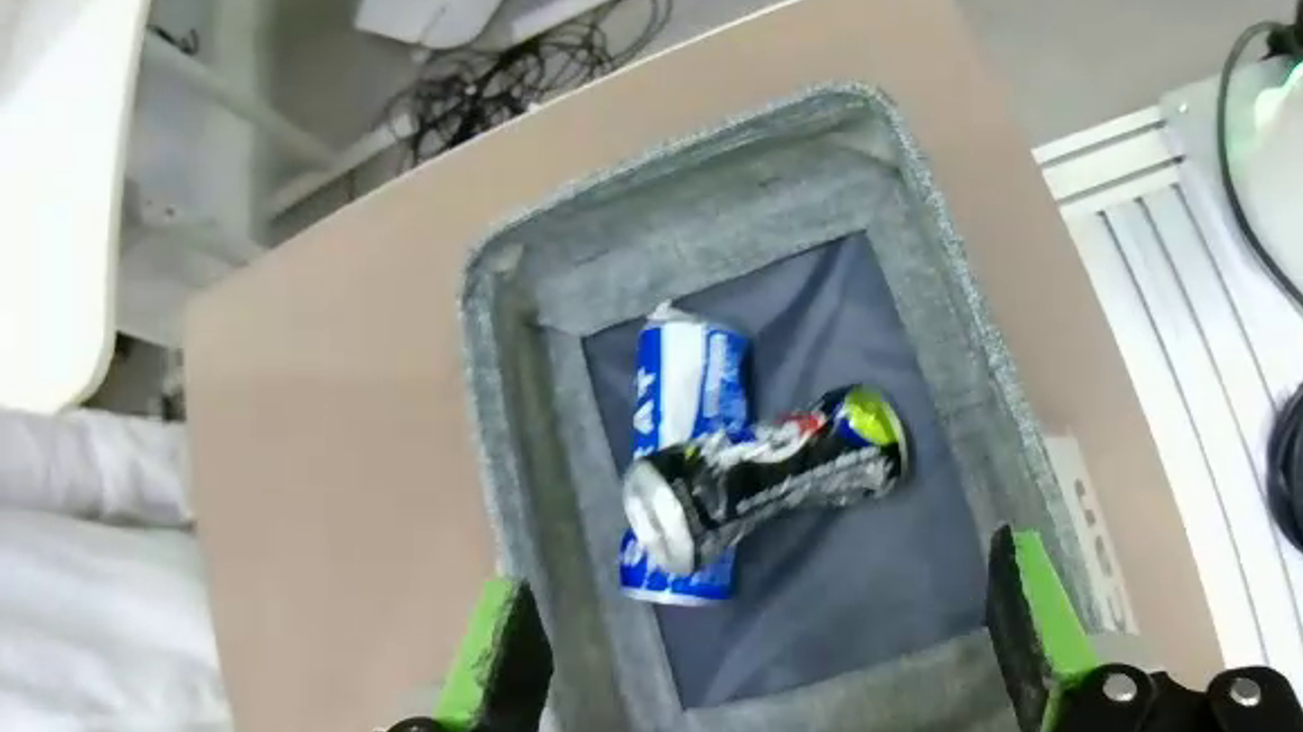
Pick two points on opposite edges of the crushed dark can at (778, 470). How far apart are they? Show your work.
Real size: about 12.0 cm
Endpoints: (632, 529), (899, 422)
Size in pixels = sqrt((899 - 632)^2 + (529 - 422)^2) = 288 px
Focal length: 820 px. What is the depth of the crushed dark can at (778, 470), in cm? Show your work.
Depth = focal length * real size / size in pixels = 820 * 12.0 / 288 = 34.2 cm
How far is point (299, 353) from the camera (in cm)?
48.6
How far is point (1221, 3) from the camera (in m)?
1.180
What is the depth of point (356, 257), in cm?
49.0
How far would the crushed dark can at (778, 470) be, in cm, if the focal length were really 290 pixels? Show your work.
Depth = focal length * real size / size in pixels = 290 * 12.0 / 288 = 12.1 cm
